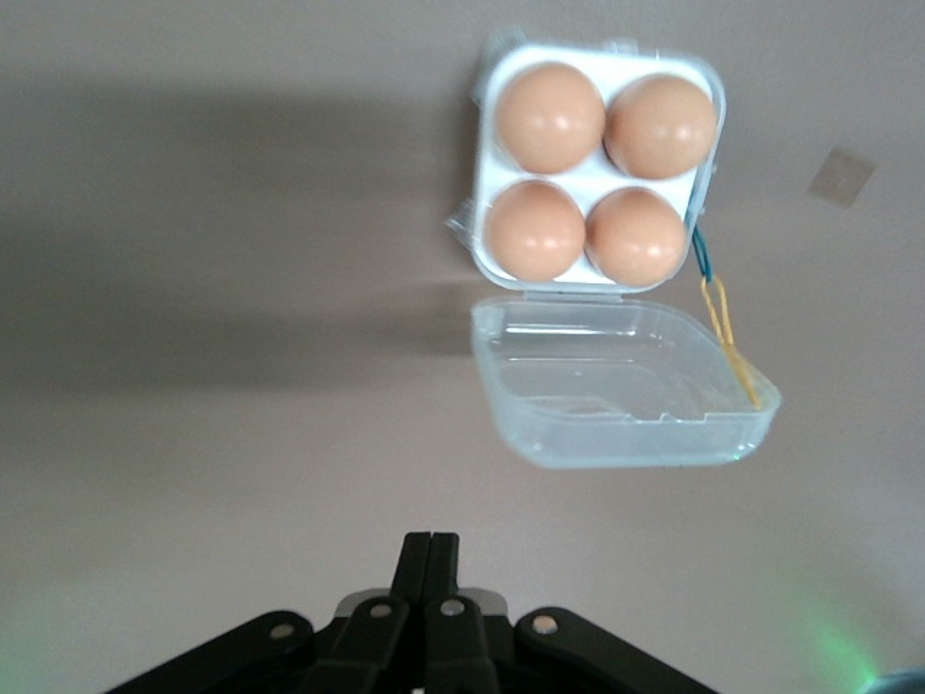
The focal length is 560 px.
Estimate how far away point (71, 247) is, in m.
0.260
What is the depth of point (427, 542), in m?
0.151
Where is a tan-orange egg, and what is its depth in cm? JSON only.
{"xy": [551, 116], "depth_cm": 20.9}
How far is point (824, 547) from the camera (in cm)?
45.0
